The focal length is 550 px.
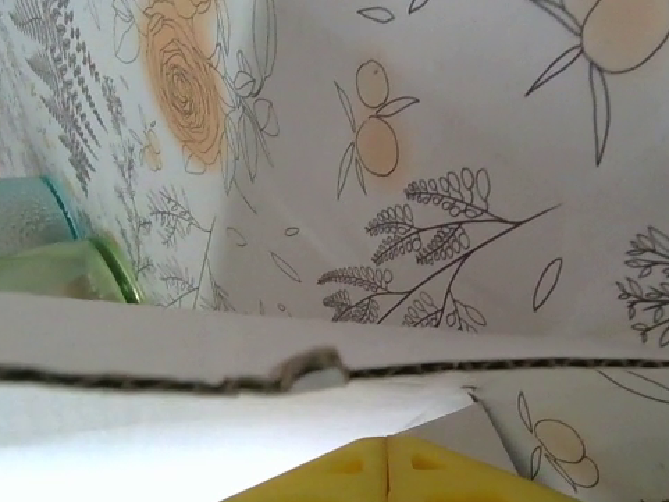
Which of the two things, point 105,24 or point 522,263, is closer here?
point 522,263

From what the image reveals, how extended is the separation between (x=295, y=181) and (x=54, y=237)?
251mm

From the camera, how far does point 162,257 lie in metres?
0.23

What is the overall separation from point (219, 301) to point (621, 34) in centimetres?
16.0

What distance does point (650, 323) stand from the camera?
68 millimetres

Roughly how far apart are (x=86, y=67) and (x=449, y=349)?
0.603ft

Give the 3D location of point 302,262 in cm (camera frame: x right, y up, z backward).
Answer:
(-0.8, -0.3, -13.6)

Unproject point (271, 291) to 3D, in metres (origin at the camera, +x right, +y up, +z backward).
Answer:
(-0.018, -0.012, -0.157)

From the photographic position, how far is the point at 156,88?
16.6cm

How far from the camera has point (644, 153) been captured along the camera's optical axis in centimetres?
6.1

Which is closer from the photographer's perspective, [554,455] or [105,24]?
[554,455]

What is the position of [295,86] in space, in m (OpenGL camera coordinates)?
(-0.008, 0.033, -0.111)

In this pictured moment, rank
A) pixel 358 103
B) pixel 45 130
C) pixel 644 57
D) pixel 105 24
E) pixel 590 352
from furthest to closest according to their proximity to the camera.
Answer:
1. pixel 45 130
2. pixel 105 24
3. pixel 358 103
4. pixel 590 352
5. pixel 644 57

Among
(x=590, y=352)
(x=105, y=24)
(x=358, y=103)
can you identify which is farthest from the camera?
(x=105, y=24)

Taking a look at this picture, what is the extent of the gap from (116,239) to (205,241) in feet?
0.38

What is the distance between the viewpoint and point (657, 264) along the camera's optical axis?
0.211 feet

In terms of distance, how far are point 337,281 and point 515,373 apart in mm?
48

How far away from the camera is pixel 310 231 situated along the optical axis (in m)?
0.13

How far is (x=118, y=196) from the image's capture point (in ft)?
0.80

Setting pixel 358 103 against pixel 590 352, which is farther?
pixel 358 103

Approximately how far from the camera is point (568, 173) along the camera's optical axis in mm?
70

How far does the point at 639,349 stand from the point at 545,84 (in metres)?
0.04

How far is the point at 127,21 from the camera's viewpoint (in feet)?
0.54
